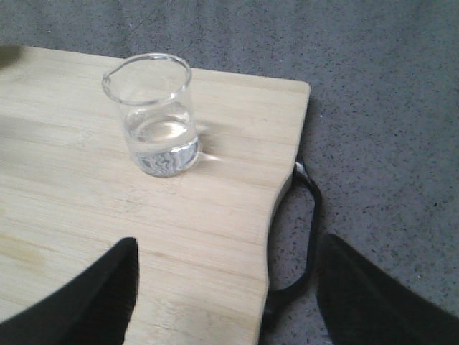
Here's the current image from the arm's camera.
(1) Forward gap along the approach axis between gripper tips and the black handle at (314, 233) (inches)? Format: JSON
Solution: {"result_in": 2.8}
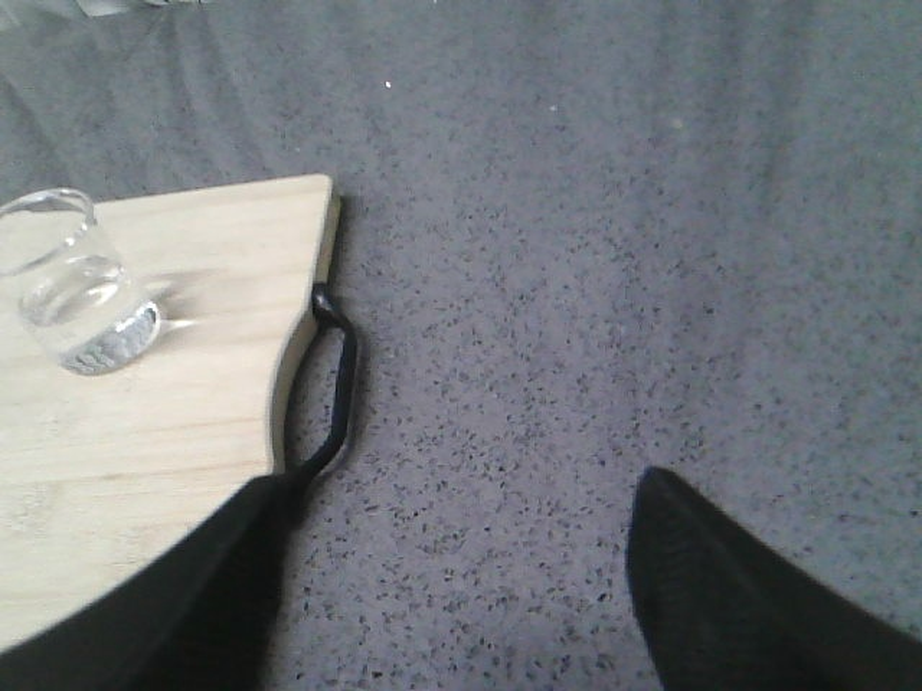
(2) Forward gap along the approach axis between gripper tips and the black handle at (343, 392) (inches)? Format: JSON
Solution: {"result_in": 5.8}
